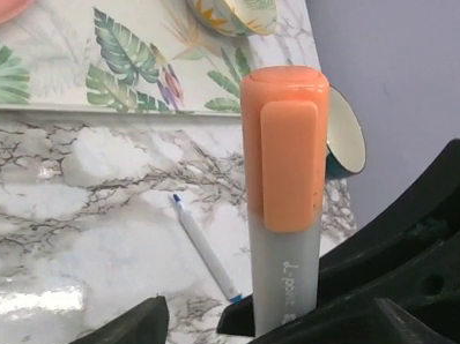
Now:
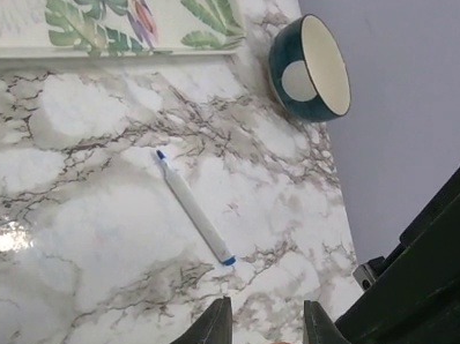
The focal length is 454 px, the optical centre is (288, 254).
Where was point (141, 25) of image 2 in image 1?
[169, 91]
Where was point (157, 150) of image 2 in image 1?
[174, 194]
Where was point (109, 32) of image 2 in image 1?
[139, 96]
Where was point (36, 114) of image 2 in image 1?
[68, 157]
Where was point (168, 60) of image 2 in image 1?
[191, 120]
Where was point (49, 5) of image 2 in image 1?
[90, 73]
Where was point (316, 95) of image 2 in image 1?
[329, 154]
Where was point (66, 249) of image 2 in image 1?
[81, 271]
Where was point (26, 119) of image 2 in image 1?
[59, 160]
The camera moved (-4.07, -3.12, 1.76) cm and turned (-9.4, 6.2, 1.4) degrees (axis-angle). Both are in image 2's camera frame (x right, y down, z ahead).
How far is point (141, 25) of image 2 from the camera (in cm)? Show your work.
In image 1: (169, 91)
Lens distortion: small
With the camera's turn undone = (169, 91) rotated by (9.4, -6.2, -1.4) degrees = (97, -3)
Shift in x = 97 - 141 = -44 px
Pixels from centre = 97 - 288 = -191 px
Depth = (focal length · move right - pixels from centre · move ahead) / shift = (454 · (-4.07) - (-191) · 1.76) / (-44) = (-1847.78 - (-336.16)) / (-44) = -1511.62 / (-44) = 34.4 cm
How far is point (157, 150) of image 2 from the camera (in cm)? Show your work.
In image 1: (174, 194)
Lens distortion: small
With the camera's turn undone = (174, 194) rotated by (9.4, -6.2, -1.4) degrees = (112, 116)
Shift in x = 112 - 157 = -45 px
Pixels from centre = 112 - 288 = -176 px
Depth = (focal length · move right - pixels from centre · move ahead) / shift = (454 · (-4.07) - (-176) · 1.76) / (-45) = (-1847.78 - (-309.76)) / (-45) = -1538.02 / (-45) = 34.2 cm
